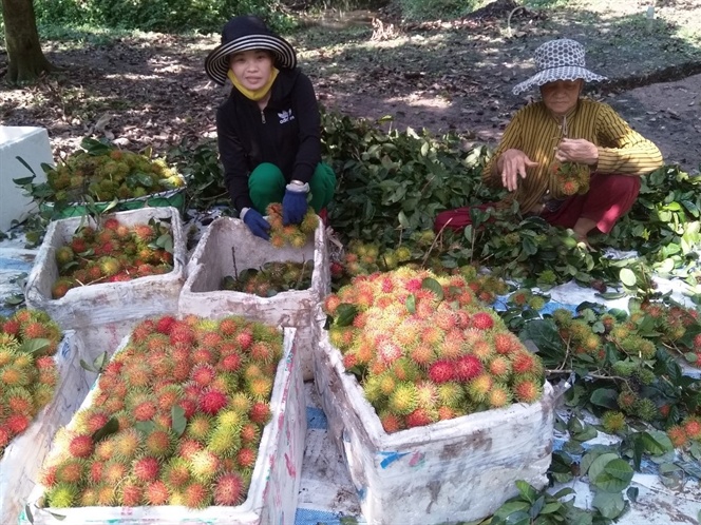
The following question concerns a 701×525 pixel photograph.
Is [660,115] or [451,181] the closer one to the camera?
[451,181]

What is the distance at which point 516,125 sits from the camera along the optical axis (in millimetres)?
2611

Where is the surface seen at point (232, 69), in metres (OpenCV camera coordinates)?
(-0.45, -0.75, 2.26)

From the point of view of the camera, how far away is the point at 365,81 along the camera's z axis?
6.32 metres

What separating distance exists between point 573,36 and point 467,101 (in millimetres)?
3299

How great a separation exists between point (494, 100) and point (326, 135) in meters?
2.78

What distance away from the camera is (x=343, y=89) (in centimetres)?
611

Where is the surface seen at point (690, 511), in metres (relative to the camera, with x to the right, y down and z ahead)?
(0.88, 0.65, 1.52)

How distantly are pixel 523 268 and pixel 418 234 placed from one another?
47cm

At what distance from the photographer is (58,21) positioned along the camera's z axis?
10.7m

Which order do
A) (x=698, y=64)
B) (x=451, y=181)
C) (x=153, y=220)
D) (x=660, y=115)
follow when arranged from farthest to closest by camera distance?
1. (x=698, y=64)
2. (x=660, y=115)
3. (x=451, y=181)
4. (x=153, y=220)

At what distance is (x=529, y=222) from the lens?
99.9 inches

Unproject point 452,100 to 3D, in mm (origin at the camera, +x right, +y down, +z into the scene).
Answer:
(968, -1540, 5554)

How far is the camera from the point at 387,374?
4.57 ft

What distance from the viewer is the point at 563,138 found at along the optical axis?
2.41 meters

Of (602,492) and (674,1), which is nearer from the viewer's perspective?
(602,492)

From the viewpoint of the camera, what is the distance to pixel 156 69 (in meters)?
7.22

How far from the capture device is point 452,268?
7.88 ft

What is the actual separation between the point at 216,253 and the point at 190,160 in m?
1.37

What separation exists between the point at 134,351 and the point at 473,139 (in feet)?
10.9

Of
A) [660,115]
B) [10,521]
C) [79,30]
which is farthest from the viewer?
[79,30]

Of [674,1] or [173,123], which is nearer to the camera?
[173,123]

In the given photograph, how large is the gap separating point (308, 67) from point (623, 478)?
6.54 metres
